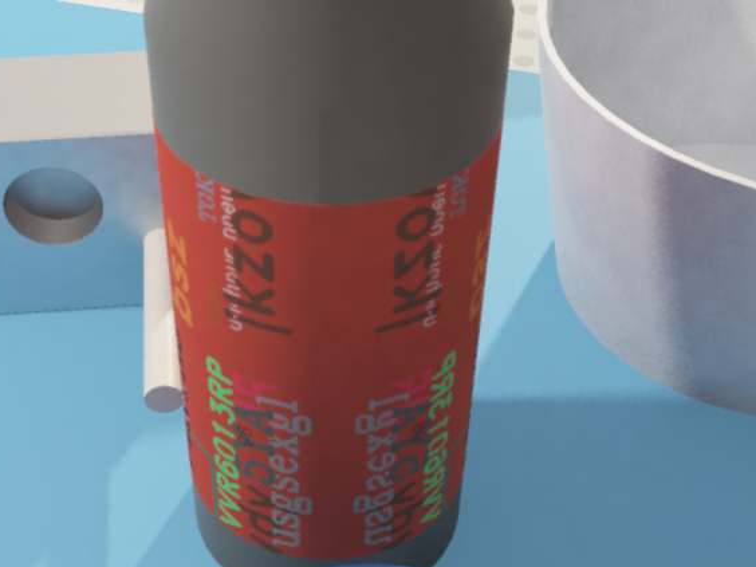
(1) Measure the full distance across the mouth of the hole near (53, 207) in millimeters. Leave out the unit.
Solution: 21
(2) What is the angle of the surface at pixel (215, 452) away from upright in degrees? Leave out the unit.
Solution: 0
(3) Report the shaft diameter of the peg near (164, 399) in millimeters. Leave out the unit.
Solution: 8
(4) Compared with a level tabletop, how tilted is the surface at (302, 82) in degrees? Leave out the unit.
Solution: 67
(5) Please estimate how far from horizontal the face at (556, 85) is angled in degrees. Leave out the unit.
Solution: 82
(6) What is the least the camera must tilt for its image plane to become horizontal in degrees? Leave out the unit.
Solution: 49
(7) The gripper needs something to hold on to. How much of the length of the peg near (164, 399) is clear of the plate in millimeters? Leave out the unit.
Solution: 49
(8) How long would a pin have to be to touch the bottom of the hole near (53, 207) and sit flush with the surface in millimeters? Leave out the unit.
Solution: 9
